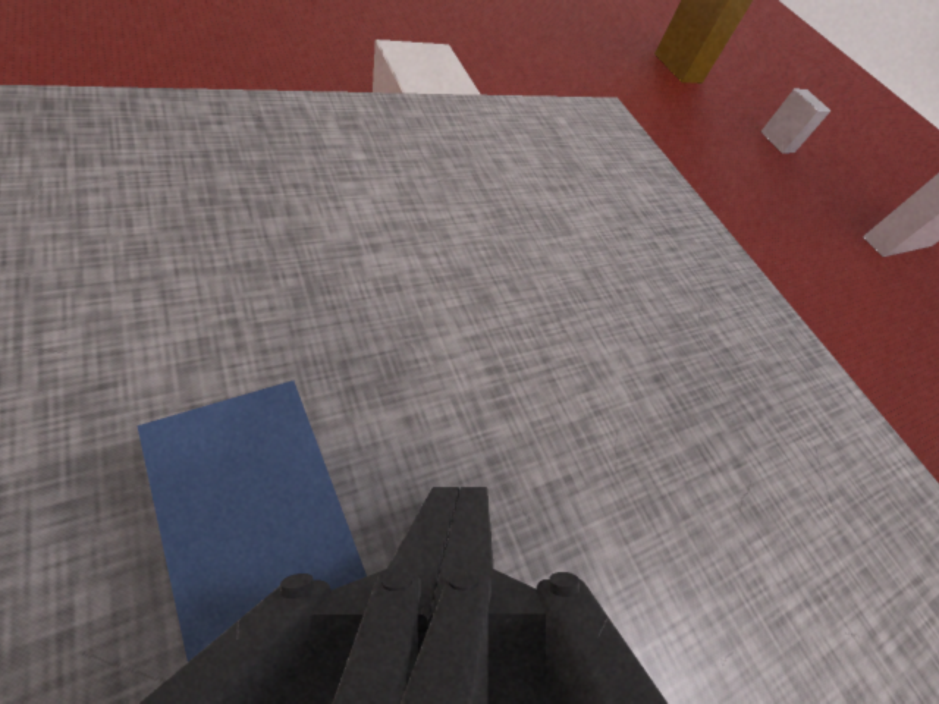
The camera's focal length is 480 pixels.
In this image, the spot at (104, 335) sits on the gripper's left.
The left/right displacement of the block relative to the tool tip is 4.2 cm to the left.
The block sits 9.8 cm from the camera.
